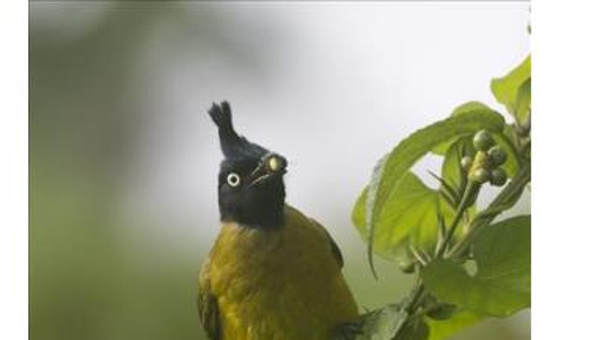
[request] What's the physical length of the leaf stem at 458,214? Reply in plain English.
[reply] around 0.03 m
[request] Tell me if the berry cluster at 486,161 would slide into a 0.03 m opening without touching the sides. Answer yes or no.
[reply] yes
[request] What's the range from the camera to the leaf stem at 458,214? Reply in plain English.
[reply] Estimated at 0.68 m.
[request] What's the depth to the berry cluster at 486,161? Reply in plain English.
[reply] About 0.68 m.
